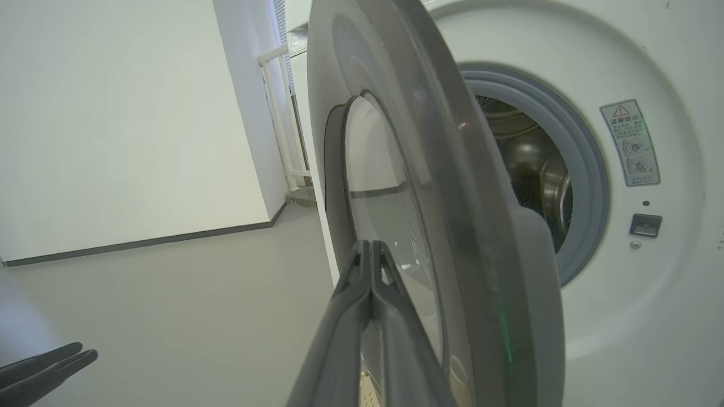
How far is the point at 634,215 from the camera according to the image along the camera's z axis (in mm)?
245

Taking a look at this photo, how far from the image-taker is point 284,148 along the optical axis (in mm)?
1874

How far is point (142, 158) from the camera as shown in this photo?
168.6cm

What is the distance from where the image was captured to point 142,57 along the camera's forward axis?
154.7cm

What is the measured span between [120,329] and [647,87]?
138.6cm

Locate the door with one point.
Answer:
(452, 198)

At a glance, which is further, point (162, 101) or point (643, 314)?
point (162, 101)

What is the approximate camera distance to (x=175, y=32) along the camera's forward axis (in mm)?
1532

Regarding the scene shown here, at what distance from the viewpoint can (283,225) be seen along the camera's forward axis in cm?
168.3

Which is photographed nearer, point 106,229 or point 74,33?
point 74,33

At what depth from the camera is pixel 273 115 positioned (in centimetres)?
183.6

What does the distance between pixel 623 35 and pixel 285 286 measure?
3.512 feet

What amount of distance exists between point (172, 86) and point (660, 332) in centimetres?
209.8

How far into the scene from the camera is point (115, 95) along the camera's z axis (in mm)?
1570

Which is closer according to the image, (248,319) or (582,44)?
(582,44)

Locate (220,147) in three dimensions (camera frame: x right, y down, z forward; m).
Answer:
(-0.857, -0.339, 1.684)

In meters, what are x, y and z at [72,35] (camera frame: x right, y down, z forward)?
(-1.522, -0.883, 1.359)

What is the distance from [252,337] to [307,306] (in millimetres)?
186
